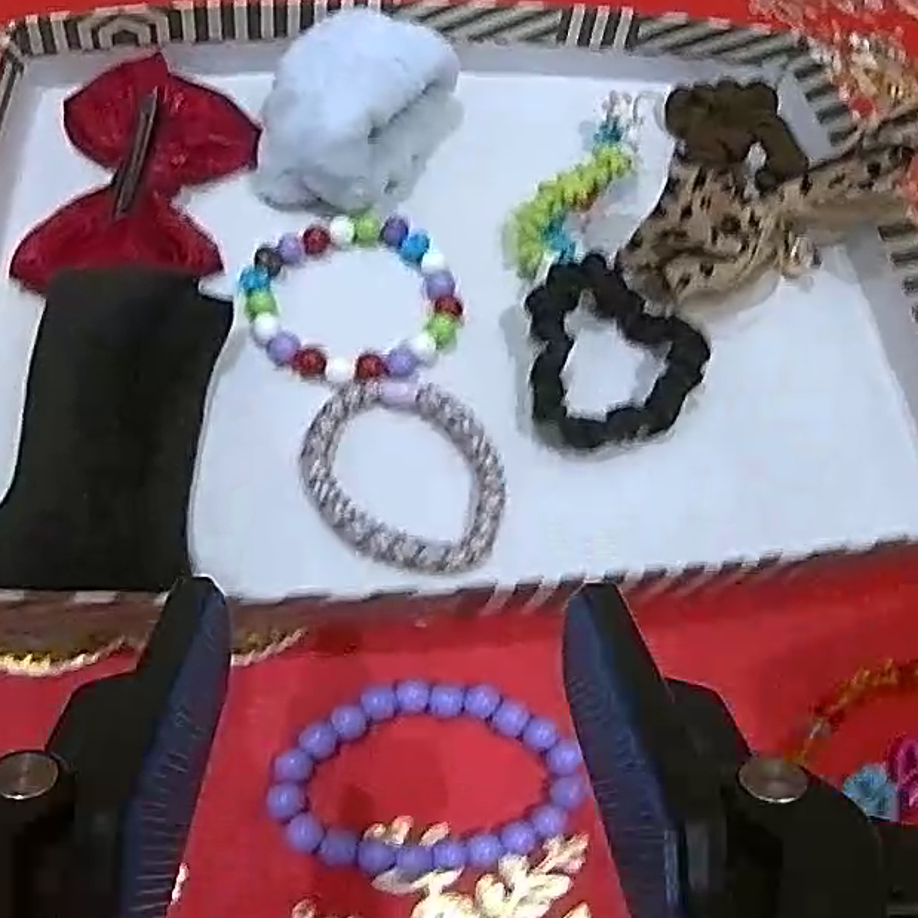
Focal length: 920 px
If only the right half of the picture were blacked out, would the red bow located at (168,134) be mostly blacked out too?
no
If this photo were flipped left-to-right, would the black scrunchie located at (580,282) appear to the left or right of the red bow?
left
